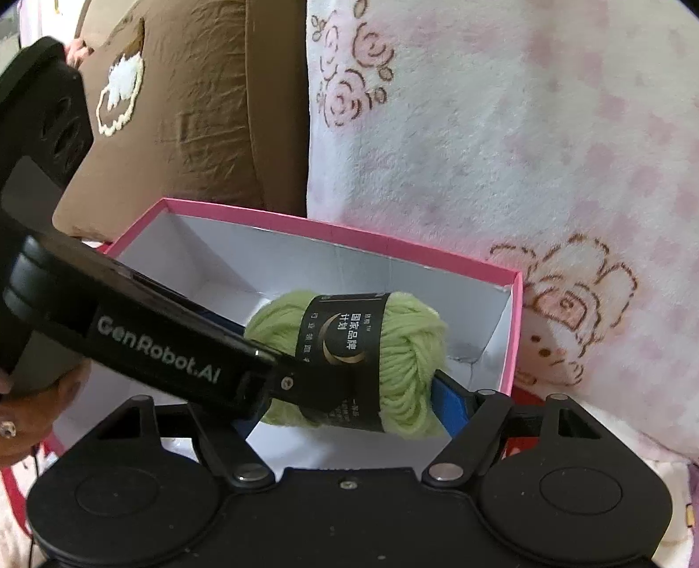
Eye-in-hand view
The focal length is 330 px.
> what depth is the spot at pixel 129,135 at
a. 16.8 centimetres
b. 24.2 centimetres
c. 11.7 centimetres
b. 24.2 centimetres
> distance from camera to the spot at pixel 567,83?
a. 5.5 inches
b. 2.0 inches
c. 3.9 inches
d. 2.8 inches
c. 3.9 inches
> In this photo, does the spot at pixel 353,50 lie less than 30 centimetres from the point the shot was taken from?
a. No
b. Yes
b. Yes
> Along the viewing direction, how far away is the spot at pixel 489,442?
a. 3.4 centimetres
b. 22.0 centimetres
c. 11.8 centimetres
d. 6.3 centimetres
d. 6.3 centimetres
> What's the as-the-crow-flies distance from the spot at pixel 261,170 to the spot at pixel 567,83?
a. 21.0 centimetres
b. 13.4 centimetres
a. 21.0 centimetres
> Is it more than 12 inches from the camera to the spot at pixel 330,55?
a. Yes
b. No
b. No
